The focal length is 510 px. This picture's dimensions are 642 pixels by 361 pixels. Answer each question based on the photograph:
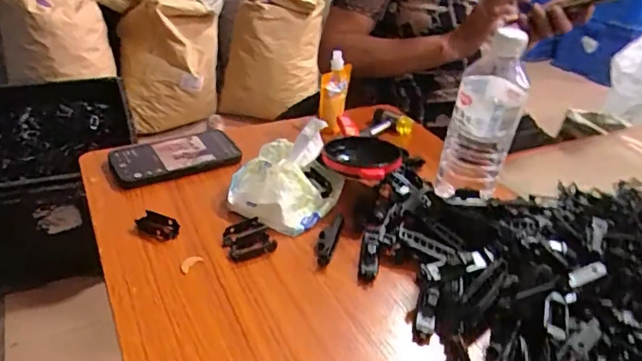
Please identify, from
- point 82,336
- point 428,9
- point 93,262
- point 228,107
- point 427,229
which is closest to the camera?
point 427,229

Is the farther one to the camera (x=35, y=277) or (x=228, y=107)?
(x=228, y=107)

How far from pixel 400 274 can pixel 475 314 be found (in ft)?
0.273

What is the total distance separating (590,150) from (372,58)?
1.290 feet

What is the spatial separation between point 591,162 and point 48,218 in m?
1.169

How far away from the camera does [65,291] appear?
1322mm

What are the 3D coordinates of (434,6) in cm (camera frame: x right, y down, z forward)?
(20.3, -31.3, 93.8)

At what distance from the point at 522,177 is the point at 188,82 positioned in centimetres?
155.9

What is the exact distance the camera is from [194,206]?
603mm

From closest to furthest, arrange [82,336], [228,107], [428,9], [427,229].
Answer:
[427,229], [428,9], [82,336], [228,107]

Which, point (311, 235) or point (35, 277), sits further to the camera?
point (35, 277)

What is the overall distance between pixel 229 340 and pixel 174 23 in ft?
5.985

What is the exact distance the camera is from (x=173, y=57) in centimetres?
198.4

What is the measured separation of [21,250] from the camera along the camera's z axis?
161.3 centimetres

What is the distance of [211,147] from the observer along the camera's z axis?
701mm

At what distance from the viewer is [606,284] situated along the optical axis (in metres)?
0.473

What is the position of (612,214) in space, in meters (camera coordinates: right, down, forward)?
(0.312, 0.036, 0.574)

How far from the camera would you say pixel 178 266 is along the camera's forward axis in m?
0.506

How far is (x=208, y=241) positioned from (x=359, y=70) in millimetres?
535

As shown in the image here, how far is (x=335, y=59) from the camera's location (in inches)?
29.06

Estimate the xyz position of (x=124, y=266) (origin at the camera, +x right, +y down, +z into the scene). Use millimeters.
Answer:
(-196, 86, 503)

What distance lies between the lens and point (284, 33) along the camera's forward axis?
6.809ft

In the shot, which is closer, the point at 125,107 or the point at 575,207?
the point at 575,207
